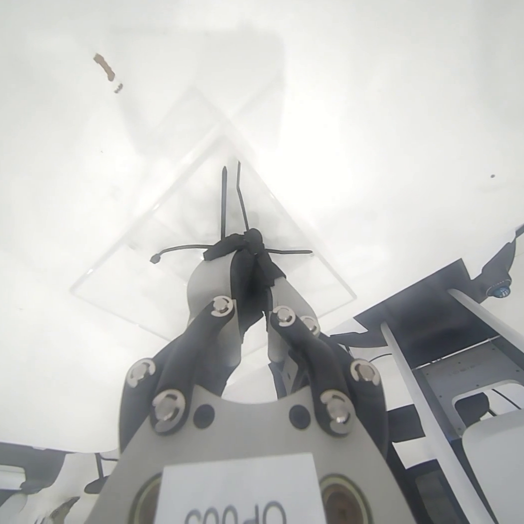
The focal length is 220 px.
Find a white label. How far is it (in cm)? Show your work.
Location: (270, 490)
Endpoints: (160, 488), (319, 488)
Apparent size = 319 - 160 = 159 px
Real size ~ 3.3 cm
Distance = focal length * real size / apparent size = 220 * 3.3 / 159 = 4.6 cm
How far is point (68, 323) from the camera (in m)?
0.170
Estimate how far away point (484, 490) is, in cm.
30.0
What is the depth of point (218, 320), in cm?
8.4
